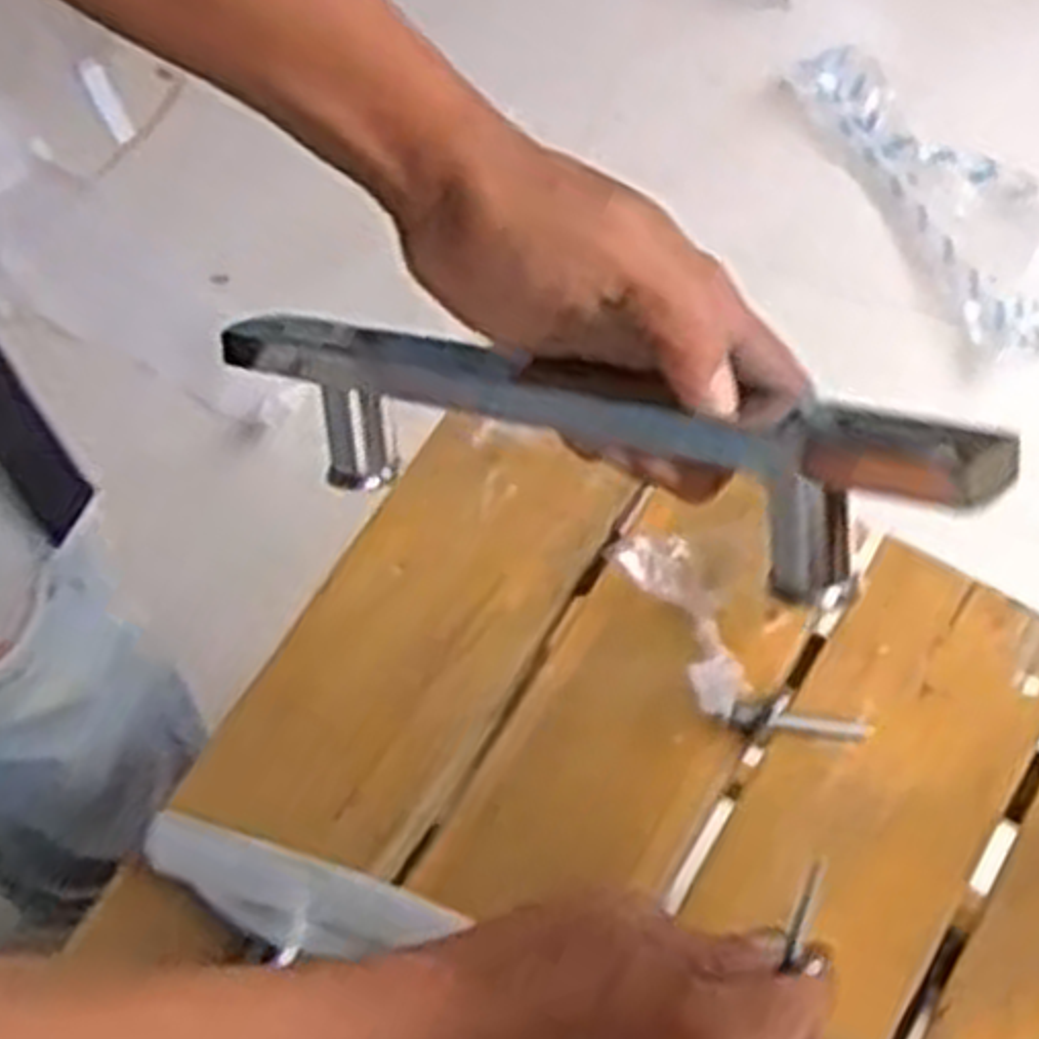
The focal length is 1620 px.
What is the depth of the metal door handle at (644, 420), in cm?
54.1
